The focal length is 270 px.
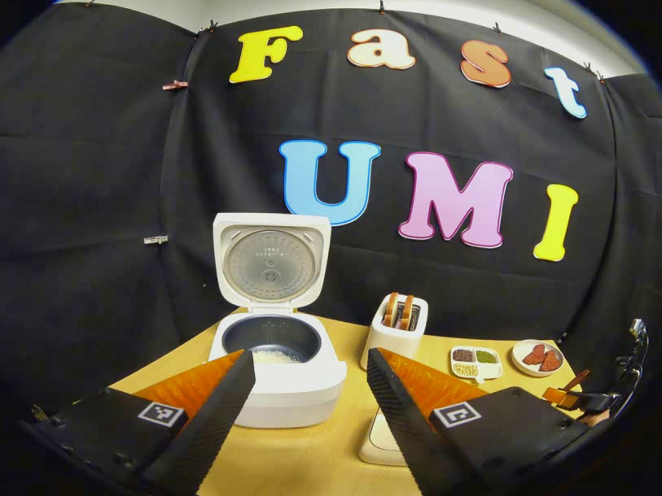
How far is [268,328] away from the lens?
0.58m

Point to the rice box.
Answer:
[383, 441]

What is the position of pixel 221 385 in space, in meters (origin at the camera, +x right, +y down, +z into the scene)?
(-0.049, 0.074, 0.097)

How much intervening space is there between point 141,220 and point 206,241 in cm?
28.8

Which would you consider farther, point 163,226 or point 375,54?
point 163,226

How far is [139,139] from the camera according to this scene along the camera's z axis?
690 millimetres

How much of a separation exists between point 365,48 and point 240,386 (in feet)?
3.34

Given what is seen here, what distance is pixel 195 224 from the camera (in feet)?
3.02

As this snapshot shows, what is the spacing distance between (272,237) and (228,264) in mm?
121

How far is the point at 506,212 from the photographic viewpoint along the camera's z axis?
2.276ft

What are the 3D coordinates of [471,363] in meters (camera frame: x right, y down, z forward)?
(0.393, 0.359, 0.574)

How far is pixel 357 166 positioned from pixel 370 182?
7.0 cm

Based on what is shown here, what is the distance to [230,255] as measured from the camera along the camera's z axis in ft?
1.69

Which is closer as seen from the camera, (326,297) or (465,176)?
(465,176)

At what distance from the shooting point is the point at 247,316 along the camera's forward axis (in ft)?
1.84

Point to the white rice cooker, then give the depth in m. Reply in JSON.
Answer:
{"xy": [282, 393], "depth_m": 0.314}

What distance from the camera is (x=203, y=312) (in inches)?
40.38

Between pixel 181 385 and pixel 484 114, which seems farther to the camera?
pixel 484 114

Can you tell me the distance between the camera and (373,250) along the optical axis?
82.7 cm
